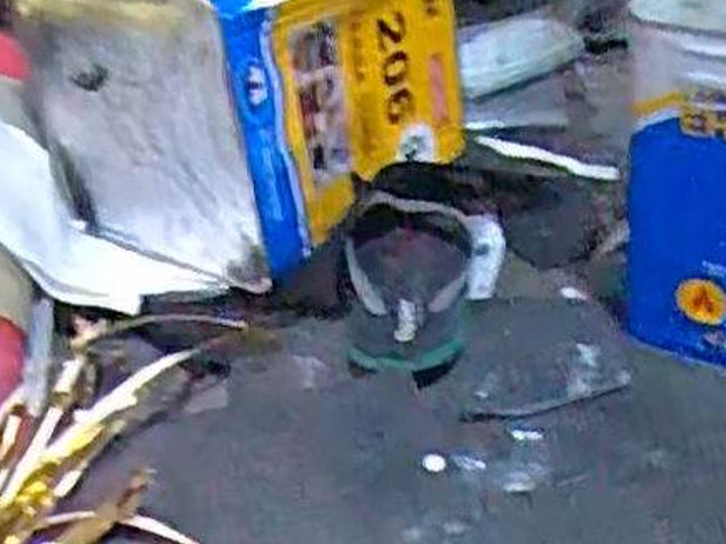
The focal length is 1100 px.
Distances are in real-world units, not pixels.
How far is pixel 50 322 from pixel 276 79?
23.2 cm

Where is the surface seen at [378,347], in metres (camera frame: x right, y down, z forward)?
(0.012, 0.054, 0.796)

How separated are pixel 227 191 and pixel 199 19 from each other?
15.4 centimetres

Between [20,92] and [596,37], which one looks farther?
[596,37]

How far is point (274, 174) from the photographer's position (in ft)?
2.82

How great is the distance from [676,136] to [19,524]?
18.56 inches

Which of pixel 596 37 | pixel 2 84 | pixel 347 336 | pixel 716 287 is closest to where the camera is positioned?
pixel 716 287

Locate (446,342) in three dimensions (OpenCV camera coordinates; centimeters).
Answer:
(6.1, 5.2, 80.5)

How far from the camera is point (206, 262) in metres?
0.89

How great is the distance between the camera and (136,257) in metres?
0.94

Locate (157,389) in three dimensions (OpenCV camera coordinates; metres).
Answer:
(-0.136, 0.078, 0.768)

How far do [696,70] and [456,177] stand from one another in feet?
0.90

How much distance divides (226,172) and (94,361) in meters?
0.17

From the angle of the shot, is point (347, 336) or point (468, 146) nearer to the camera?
point (347, 336)

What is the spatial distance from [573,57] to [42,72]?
21.44 inches

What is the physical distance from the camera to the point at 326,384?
78.7 centimetres

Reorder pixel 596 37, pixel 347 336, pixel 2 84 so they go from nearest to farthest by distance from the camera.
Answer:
pixel 347 336, pixel 2 84, pixel 596 37

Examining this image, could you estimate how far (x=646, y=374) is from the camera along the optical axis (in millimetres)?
759

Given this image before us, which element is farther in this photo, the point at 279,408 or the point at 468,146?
the point at 468,146

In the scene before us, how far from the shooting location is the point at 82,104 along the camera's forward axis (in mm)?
904

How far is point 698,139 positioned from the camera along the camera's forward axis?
2.243ft

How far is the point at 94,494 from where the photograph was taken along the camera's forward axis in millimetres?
707

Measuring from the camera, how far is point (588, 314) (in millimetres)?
812
